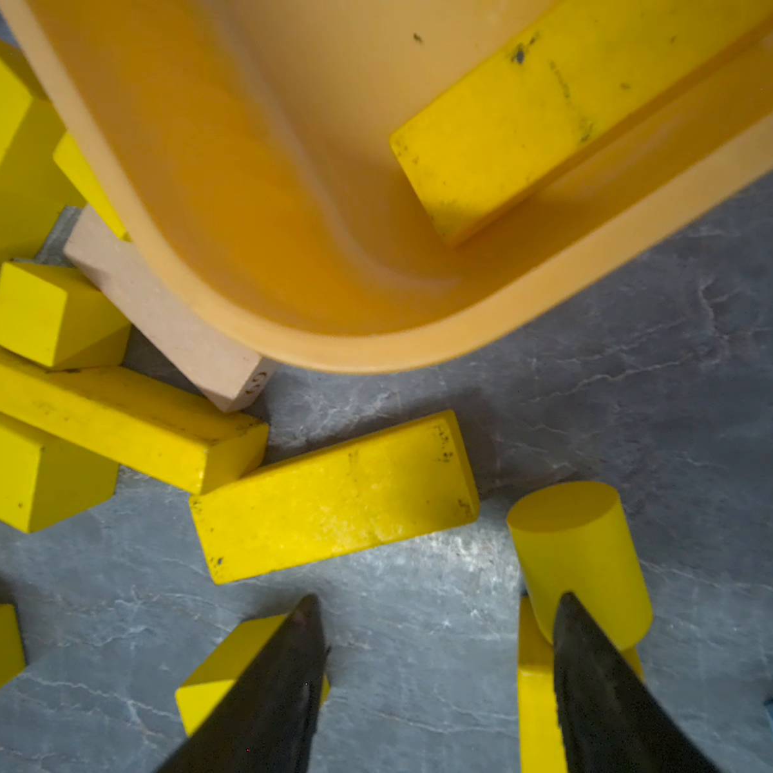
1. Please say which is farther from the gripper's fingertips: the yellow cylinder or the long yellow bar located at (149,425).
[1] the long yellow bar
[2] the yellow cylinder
[1]
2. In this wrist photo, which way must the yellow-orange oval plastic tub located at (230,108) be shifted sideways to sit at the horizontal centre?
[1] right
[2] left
[1]
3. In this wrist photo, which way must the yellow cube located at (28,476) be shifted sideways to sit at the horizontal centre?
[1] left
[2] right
[2]
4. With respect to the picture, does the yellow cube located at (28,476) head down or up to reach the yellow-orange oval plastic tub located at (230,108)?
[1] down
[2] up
[2]
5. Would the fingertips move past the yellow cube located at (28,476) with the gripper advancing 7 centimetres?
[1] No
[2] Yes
[2]
